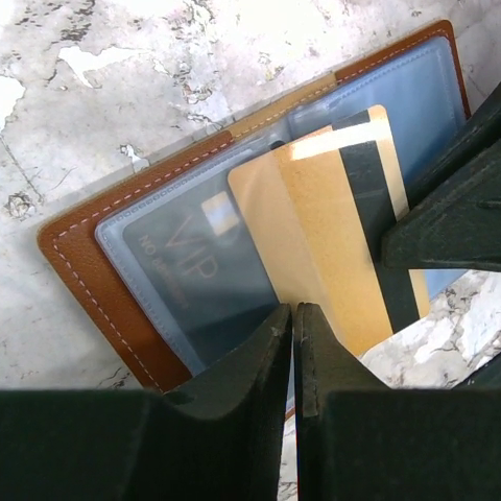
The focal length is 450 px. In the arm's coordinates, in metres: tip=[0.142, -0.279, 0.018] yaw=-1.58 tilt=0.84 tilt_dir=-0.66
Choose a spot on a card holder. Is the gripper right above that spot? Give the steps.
Card holder: pixel (70, 247)
Where the gripper would land: (277, 302)
Gap right in the image ≈ -0.062 m
Gap up in the image ≈ 0.028 m
Image right, in the arm's axes = (cos(yaw), sin(yaw)) = (cos(-1.58), sin(-1.58)) = (-0.009, -1.000)
Image up, in the arm's axes = (-sin(yaw), cos(yaw)) = (1.000, -0.009)
Move = gap right × image right + gap up × image up = -0.062 × (-0.009, -1.000) + 0.028 × (1.000, -0.009) = (0.029, 0.062) m
New position = tip + move = (0.142, -0.279) + (0.029, 0.062) = (0.171, -0.217) m
Distance to move = √(0.029² + 0.062²) = 0.068 m
Lined up (within 0.02 m)? 0.068 ≥ 0.02, so no
